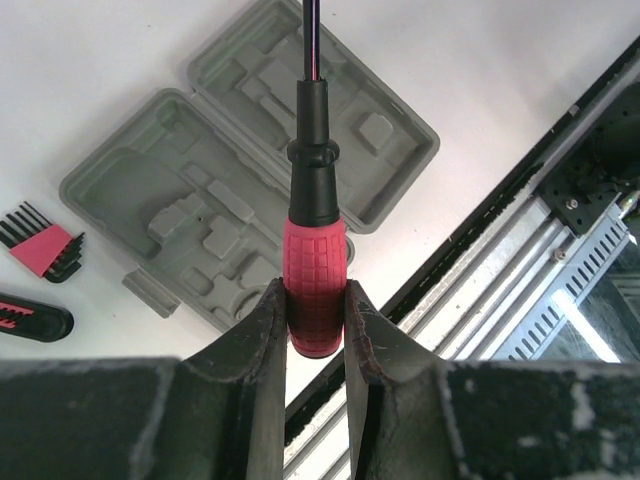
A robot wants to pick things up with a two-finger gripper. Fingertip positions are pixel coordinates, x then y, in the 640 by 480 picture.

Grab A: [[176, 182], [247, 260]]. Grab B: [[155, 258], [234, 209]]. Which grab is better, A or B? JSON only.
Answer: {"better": "A", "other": "slips"}

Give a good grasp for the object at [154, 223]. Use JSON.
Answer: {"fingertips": [[159, 188], [246, 259]]}

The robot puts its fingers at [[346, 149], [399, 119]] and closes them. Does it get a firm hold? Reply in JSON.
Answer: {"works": false, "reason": "blocked"}

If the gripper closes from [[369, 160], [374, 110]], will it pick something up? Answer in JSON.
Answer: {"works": true}

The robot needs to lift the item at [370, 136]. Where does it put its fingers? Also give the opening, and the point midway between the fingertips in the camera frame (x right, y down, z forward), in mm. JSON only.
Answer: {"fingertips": [[354, 114], [393, 154]], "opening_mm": 50, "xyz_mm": [47, -96, 352]}

